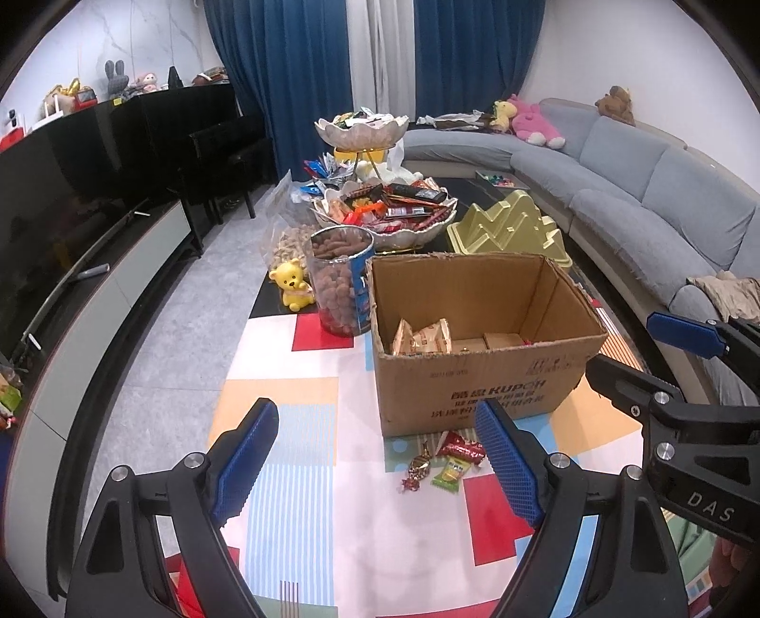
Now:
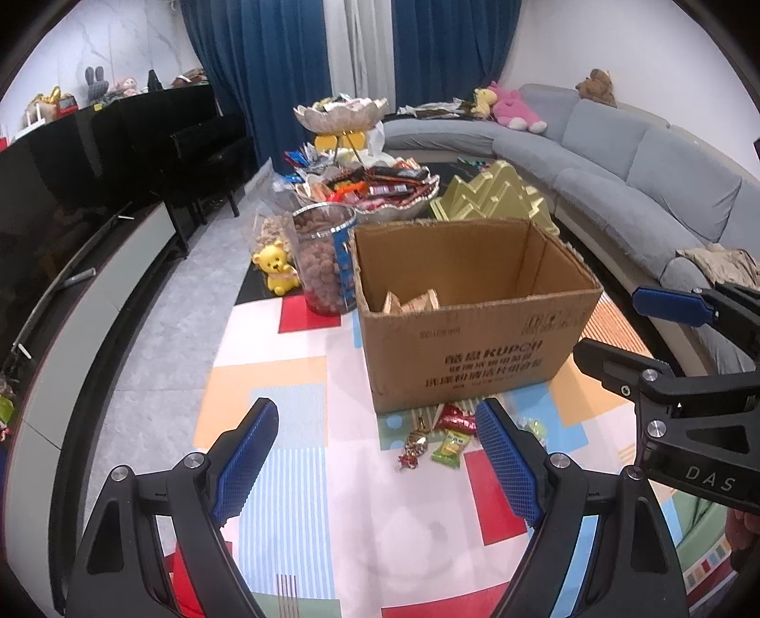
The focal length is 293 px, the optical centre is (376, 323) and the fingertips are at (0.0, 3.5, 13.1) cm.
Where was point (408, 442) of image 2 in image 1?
[412, 467]
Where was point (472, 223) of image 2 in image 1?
[487, 257]
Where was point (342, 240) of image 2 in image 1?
[359, 269]
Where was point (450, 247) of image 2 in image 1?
[464, 279]
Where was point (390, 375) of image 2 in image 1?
[399, 407]
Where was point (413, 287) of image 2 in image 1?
[426, 315]
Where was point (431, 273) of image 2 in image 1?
[444, 302]
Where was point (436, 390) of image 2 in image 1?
[441, 420]
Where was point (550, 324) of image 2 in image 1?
[554, 366]
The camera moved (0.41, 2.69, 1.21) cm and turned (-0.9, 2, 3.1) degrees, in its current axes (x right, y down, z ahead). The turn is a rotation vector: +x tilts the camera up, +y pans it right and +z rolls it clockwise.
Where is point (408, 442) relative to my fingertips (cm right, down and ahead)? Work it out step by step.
In image 1: (412, 467)
Lens distortion: too large to triangulate
Estimated depth ≈ 27.6 cm
Right of the camera ≈ 3.2 cm
Down from the camera ≈ 12.0 cm
From the fingertips = (right, down, depth) - fingertips = (3.2, 12.0, 27.6) - (0.0, 3.5, 13.1) = (3.2, 8.5, 14.5) cm
Between the fingers? no
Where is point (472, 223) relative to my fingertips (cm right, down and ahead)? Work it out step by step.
In image 1: (487, 257)
Lens distortion: too large to triangulate
Estimated depth ≈ 31.4 cm
Right of the camera ≈ 11.2 cm
Down from the camera ≈ -11.6 cm
From the fingertips = (right, down, depth) - fingertips = (11.2, -11.6, 31.4) - (0.0, 3.5, 13.1) = (11.2, -15.1, 18.3) cm
Between the fingers? no
